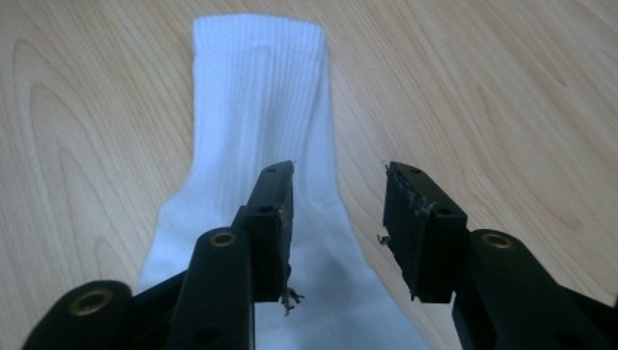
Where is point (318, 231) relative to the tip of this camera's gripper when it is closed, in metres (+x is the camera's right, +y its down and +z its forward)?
(-0.004, 0.021, 0.044)

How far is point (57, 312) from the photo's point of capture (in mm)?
53

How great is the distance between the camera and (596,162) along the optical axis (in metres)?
0.194

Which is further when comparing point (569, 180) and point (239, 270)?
point (569, 180)

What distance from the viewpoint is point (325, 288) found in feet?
0.489

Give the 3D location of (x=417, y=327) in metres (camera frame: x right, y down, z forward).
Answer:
(0.053, 0.074, 0.154)

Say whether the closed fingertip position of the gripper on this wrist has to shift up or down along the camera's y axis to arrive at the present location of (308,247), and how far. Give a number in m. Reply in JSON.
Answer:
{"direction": "down", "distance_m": 0.028}

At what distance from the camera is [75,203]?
14.8 centimetres

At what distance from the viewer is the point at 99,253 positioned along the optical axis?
0.472ft

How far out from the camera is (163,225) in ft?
0.489

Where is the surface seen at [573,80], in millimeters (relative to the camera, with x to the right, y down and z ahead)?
(177, -63, 210)

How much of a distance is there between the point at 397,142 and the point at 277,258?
4.97 inches

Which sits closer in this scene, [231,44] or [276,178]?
[276,178]

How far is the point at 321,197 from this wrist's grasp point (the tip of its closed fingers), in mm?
50

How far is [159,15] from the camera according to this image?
18.2cm

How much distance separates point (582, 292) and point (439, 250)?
158 mm

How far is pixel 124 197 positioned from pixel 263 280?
0.363 ft

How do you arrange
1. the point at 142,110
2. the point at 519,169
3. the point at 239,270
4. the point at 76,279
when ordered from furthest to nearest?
the point at 519,169, the point at 142,110, the point at 76,279, the point at 239,270

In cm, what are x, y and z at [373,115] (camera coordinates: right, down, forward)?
(3.8, -3.4, 18.2)

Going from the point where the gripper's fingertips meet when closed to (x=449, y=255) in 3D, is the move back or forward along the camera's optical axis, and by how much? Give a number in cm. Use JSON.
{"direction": "back", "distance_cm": 3.9}

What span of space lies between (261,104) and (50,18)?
0.126m

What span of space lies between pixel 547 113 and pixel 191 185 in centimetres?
21.9

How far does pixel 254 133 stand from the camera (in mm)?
167

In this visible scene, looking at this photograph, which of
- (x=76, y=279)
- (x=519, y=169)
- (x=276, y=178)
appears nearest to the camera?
(x=276, y=178)

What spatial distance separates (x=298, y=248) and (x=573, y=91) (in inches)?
8.21

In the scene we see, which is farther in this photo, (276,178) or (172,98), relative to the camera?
(172,98)

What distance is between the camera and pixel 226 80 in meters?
0.173
